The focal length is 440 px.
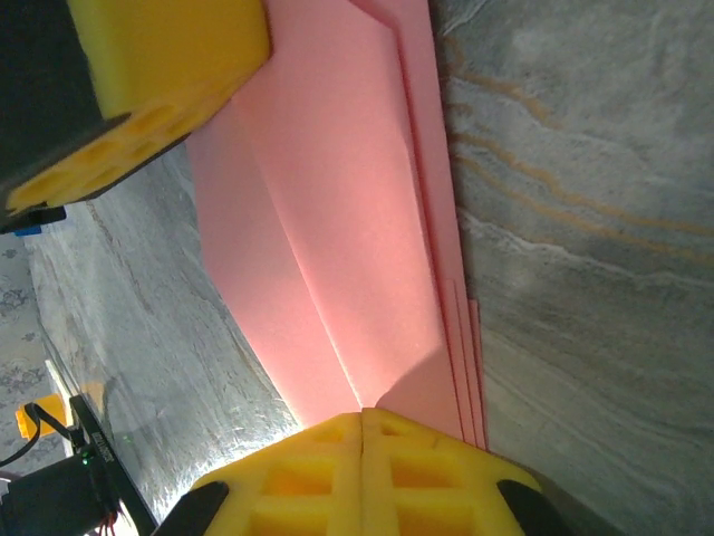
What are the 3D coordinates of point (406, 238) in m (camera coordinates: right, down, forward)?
(0.008, -0.005, 0.073)

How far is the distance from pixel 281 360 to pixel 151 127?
65mm

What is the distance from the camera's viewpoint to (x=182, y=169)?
141 millimetres

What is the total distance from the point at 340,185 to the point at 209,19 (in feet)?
0.128

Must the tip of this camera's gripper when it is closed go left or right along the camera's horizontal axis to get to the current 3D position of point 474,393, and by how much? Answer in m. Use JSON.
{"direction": "right", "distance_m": 0.018}

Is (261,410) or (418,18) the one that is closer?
(418,18)

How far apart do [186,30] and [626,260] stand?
0.079 meters

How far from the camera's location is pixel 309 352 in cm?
10.6

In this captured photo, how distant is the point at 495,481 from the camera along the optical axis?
0.206ft

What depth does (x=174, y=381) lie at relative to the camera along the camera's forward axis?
0.636 ft

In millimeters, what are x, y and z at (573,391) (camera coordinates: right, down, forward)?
(30, 17, 61)

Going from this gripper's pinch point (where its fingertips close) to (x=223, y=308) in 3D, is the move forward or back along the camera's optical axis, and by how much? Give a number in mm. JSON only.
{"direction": "forward", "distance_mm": 47}

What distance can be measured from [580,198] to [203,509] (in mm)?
64

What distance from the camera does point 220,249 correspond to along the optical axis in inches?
5.14

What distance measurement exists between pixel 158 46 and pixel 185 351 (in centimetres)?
12.9

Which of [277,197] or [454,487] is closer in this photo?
[454,487]

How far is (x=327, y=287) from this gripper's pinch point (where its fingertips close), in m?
0.032

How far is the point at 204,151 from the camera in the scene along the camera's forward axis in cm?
12.3

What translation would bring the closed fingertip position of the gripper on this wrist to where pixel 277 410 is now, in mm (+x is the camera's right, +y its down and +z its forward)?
(-25, 6, 34)

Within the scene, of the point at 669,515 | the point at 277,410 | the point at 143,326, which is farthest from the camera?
the point at 143,326

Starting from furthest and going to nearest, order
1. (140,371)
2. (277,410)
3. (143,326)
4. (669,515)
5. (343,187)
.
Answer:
(140,371), (143,326), (277,410), (343,187), (669,515)

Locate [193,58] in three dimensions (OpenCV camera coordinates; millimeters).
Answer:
(-30, -38, 79)

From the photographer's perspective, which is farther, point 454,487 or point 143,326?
point 143,326

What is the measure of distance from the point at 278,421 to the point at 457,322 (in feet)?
0.258

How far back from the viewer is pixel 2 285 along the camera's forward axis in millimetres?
534

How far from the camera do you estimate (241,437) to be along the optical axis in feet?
0.494

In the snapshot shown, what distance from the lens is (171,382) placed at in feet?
0.647
